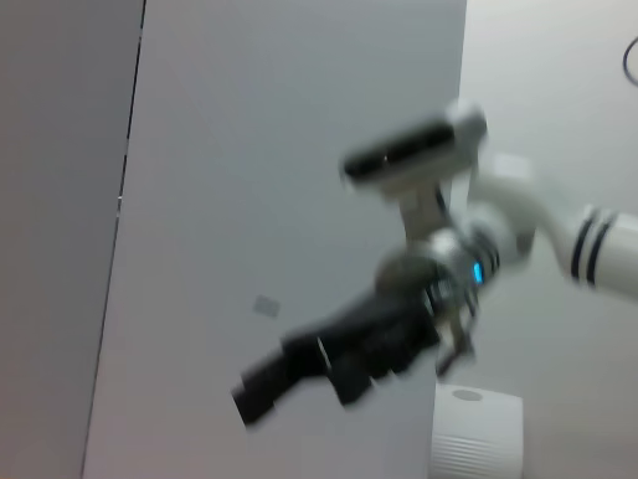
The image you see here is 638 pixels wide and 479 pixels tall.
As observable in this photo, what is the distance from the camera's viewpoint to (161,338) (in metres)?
0.92

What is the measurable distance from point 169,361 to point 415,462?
30.9 centimetres

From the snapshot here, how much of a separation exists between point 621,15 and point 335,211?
2180 mm

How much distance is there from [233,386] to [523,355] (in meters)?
2.07

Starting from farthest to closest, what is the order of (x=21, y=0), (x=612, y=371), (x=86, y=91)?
(x=612, y=371), (x=86, y=91), (x=21, y=0)

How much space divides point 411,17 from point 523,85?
6.289 feet

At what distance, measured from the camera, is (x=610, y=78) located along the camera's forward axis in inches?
104.11

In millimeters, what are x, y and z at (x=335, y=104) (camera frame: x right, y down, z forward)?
(20, -163, 911)

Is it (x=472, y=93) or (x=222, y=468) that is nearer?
(x=222, y=468)

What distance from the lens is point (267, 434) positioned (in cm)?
88.0

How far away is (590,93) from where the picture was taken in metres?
2.65

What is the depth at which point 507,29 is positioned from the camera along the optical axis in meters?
2.72

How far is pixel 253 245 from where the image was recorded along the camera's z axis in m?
0.91

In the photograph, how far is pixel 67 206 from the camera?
826 millimetres

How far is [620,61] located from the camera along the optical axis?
265.3 cm

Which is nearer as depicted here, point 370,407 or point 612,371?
point 370,407

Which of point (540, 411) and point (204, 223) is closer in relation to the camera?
point (204, 223)

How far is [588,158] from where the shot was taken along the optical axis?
2.63 meters

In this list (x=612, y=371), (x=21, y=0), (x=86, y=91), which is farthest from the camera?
(x=612, y=371)

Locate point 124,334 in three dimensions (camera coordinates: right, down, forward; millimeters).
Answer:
(-236, 115, 925)

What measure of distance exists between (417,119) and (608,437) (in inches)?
86.31

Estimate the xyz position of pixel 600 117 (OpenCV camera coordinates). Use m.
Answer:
(0.974, -0.425, 2.634)

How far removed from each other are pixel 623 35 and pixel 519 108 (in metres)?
0.43
